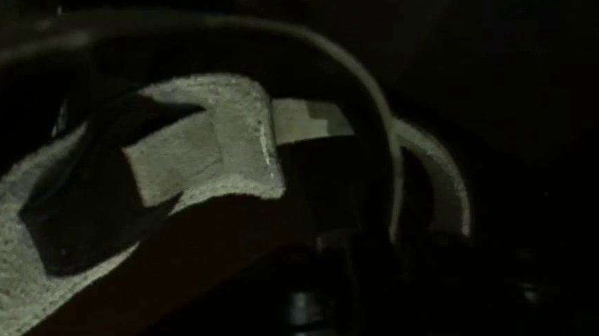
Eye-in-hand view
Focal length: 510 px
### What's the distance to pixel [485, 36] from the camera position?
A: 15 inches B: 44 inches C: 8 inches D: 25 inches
A

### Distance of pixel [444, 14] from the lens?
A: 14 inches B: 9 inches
A

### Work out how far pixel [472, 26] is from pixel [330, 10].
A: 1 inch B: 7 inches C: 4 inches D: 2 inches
C

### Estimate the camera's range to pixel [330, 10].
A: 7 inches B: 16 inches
B

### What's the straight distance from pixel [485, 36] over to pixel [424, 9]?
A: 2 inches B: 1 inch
A

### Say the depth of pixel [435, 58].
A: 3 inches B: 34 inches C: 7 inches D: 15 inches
D

